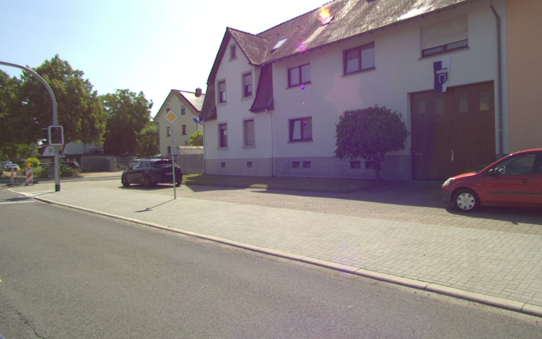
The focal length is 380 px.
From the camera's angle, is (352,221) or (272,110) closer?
(352,221)

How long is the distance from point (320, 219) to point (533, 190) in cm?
474

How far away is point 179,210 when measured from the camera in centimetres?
1229

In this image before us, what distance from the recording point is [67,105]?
40726 millimetres

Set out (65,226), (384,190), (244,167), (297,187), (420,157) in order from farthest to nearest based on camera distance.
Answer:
1. (244,167)
2. (297,187)
3. (420,157)
4. (384,190)
5. (65,226)

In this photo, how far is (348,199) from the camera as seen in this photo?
1265 cm

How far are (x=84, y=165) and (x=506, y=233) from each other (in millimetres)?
64169

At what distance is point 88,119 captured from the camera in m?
42.1

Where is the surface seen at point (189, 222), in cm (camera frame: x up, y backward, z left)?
(-130, -988, 204)

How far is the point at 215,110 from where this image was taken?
2794 centimetres

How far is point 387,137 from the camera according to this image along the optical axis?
1382cm

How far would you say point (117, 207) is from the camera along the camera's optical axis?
13.8 meters

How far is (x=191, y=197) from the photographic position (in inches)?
623

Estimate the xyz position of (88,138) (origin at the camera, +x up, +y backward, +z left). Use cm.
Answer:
(319, -4202, 1924)

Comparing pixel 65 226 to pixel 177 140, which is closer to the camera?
pixel 65 226

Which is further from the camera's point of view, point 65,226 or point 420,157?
point 420,157

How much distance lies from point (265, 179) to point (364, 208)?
1313cm

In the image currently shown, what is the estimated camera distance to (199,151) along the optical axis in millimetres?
35077

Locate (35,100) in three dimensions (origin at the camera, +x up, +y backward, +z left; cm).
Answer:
(676, -4001, 2355)

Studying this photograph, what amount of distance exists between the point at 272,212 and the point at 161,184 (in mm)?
10145

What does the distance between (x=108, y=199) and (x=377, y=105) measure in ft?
40.7

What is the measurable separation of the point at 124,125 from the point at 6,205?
49078mm

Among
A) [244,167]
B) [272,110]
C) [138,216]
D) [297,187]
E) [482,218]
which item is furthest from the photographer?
[244,167]
